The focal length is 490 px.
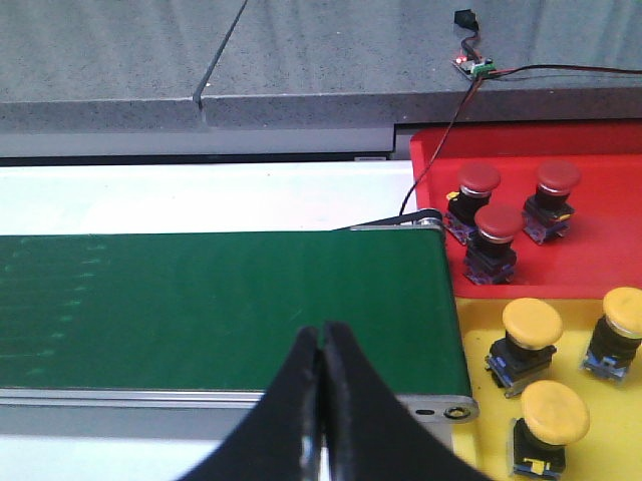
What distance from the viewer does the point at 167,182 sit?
599 mm

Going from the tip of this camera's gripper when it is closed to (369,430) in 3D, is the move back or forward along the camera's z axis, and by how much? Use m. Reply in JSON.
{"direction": "back", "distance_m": 0.044}

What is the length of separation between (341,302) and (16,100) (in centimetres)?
46.9

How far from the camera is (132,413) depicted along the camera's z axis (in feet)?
1.27

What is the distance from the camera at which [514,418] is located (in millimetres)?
357

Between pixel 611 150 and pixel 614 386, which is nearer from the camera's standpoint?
pixel 614 386

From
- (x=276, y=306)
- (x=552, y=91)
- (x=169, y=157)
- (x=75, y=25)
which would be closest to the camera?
(x=276, y=306)

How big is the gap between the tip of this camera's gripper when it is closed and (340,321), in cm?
23.7

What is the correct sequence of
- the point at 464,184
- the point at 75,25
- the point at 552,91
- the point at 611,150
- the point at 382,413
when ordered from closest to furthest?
the point at 382,413, the point at 464,184, the point at 552,91, the point at 611,150, the point at 75,25

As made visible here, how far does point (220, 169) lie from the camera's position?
61.1 cm

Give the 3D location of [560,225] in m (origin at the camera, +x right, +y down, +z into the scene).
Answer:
(0.219, -0.004, 0.458)

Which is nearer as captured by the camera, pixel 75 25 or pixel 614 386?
pixel 614 386

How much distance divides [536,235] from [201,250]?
0.31 m

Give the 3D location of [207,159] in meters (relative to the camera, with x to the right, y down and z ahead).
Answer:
(-0.149, -0.089, 0.626)

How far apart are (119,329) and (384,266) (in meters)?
0.20

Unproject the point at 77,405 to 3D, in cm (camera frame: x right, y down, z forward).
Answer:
(-16.8, 12.0, 33.8)

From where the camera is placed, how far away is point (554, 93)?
1.675ft

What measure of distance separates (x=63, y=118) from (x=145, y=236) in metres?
0.25

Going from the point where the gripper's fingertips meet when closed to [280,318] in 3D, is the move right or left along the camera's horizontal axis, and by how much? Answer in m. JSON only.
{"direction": "left", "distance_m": 0.033}

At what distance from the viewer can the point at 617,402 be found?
0.36 metres

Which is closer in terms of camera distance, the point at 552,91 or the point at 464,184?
the point at 464,184

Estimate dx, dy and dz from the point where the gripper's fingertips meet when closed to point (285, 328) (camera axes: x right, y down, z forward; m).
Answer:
(-0.029, 0.039, 0.234)

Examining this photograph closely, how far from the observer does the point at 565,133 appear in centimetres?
55.0

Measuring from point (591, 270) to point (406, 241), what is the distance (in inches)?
7.20

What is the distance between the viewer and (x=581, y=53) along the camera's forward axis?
1.820 ft

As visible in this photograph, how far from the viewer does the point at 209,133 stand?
23.50 inches

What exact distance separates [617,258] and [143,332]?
416 mm
